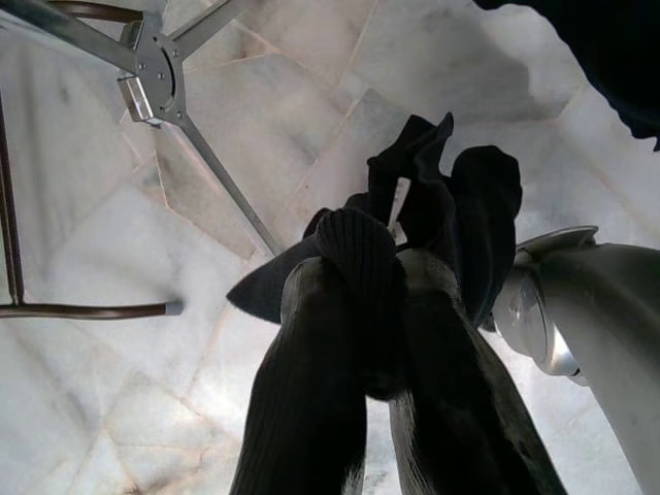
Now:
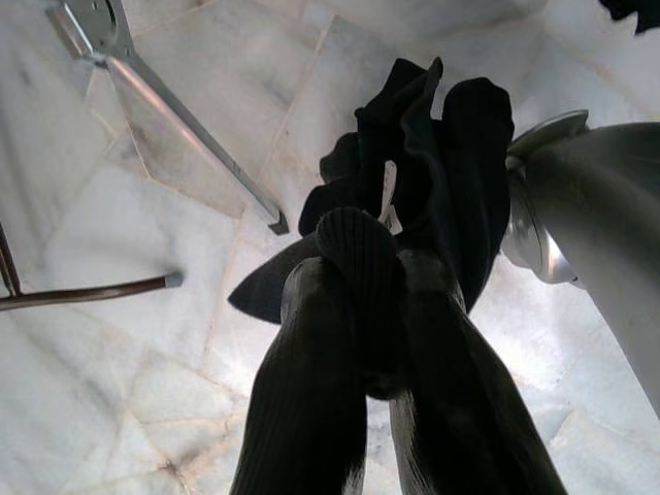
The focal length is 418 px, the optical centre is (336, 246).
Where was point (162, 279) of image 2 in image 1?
[162, 306]
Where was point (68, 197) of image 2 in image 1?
[84, 211]
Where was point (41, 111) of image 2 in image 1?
[73, 127]
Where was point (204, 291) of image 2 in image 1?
[202, 322]
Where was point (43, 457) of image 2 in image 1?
[7, 465]
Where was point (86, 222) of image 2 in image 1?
[96, 237]
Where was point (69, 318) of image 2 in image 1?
[62, 328]
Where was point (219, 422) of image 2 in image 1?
[194, 453]
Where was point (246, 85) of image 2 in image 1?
[275, 136]
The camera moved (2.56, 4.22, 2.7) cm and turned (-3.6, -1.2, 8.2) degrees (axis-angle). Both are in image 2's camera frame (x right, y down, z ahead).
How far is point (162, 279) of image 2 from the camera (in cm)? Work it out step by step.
In image 1: (162, 306)
Lens distortion: small
Without the rotation = (162, 306) rotated by (3.6, 1.2, -8.2) degrees = (182, 302)
Parallax in y = 302 - 279 = 23 px
Pixels from centre = 302 - 246 = 56 px
Depth = (focal length × move down - pixels from centre × move ahead) / parallax = (418 × 4.22 - 56 × 2.7) / 23 = (1763.96 - 151.2) / 23 = 1612.76 / 23 = 70.1 cm
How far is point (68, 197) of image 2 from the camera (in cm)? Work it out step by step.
In image 1: (84, 211)
Lens distortion: small
Without the rotation = (84, 211) rotated by (3.6, 1.2, -8.2) degrees = (90, 221)
Parallax in y = 221 - 197 = 24 px
Pixels from centre = 221 - 246 = -25 px
Depth = (focal length × move down - pixels from centre × move ahead) / parallax = (418 × 4.22 - (-25) × 2.7) / 24 = (1763.96 - (-67.5)) / 24 = 1831.46 / 24 = 76.3 cm
